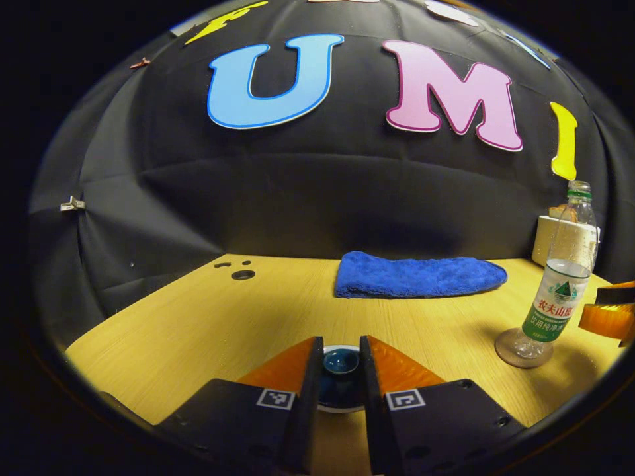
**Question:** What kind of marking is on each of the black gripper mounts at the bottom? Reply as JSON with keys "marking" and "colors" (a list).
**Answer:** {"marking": "square fiducial tag", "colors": ["black", "white"]}

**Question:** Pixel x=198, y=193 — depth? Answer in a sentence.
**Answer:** The distance between the lens and pixel x=198, y=193 is 0.474 meters.

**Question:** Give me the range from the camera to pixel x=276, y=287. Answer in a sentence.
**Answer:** Pixel x=276, y=287 has a depth from the camera of 0.395 meters.

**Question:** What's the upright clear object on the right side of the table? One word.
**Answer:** Bottle

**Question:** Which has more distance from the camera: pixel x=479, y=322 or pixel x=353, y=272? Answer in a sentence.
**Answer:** Depth comparison of pixel x=353, y=272 and pixel x=479, y=322: the farther is pixel x=353, y=272.

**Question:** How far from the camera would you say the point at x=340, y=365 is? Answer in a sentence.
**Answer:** The distance from the camera to the point at x=340, y=365 is 0.115 meters.

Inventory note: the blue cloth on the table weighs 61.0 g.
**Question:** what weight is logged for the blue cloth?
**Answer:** 61.0 g

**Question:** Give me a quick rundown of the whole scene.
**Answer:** A fisheye view over a light wood tabletop, with black fabric hung behind it and big colorful cut-out letters on the fabric. A folded blue cloth lies near the back, and a clear plastic bottle with a green and white label stands on the right. The gripper's orange and black fingers are at the bottom, with a small round dish-like item between them.

